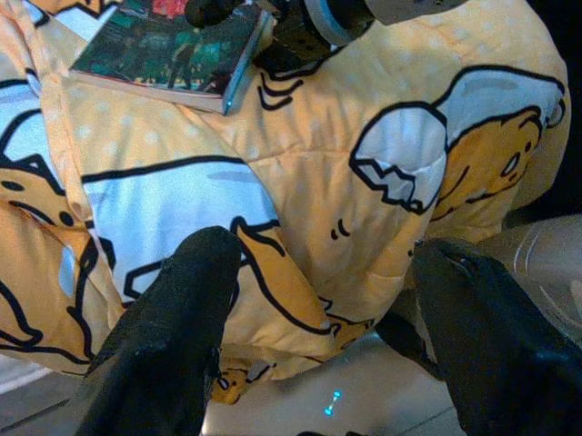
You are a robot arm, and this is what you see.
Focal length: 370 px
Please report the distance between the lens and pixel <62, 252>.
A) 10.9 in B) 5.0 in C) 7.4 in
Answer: A)
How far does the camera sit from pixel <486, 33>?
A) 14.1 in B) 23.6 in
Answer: A)
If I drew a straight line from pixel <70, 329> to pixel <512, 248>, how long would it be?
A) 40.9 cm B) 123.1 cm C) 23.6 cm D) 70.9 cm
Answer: A)
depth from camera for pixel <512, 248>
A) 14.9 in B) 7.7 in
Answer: A)
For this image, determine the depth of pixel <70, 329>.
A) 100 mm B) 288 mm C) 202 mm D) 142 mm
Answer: B)
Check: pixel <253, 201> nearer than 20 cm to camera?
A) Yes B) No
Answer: B)
